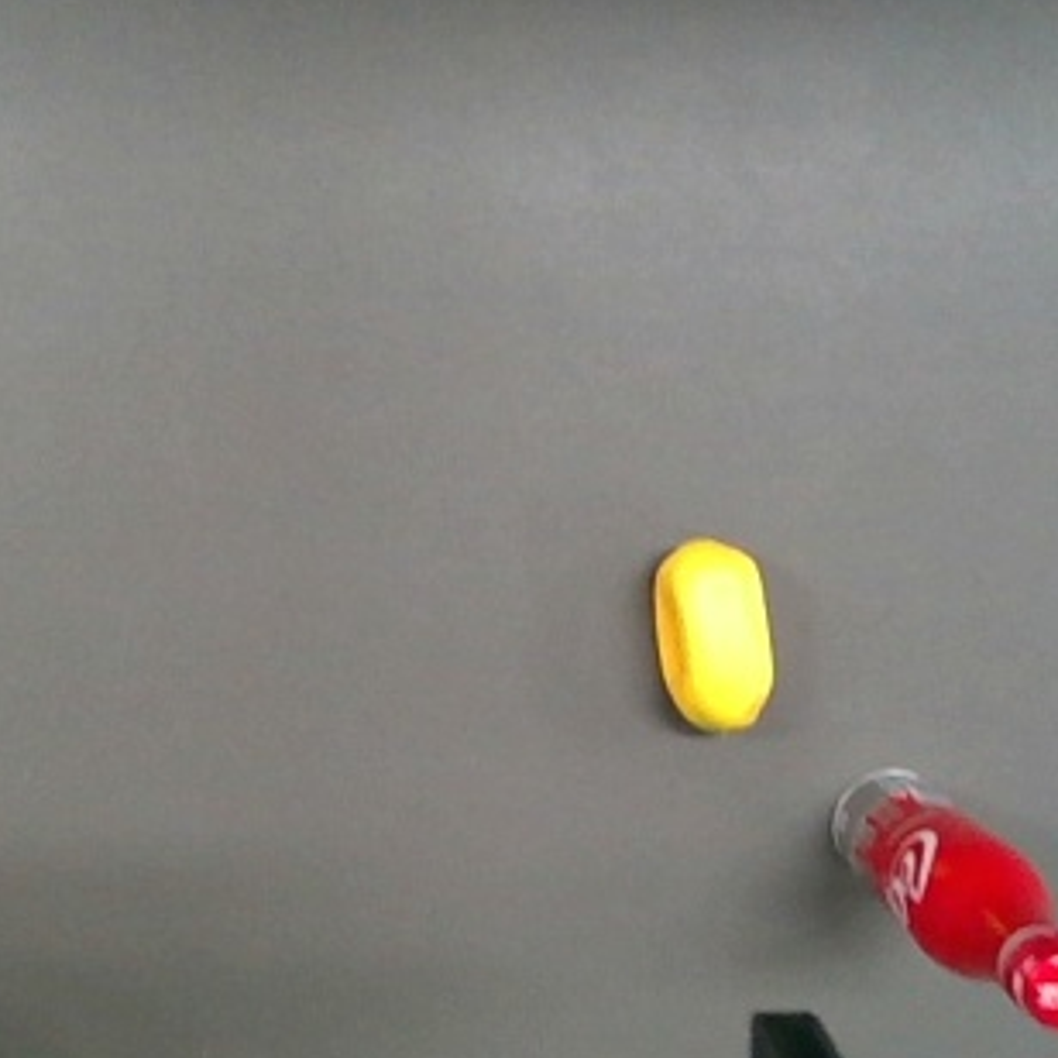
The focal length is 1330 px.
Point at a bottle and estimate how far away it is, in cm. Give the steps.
Pixel: (973, 901)
Edge pixels: (932, 958), (1012, 851)
Size in the image = sqrt((1012 - 932)^2 + (958 - 851)^2) = 134 px
True size ≈ 5.0 cm
Distance = focal length * true size / size in the image = 1330 * 5.0 / 134 = 49.6 cm
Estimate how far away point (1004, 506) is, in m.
0.588
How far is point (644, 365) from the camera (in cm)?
58.1
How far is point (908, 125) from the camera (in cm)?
57.0
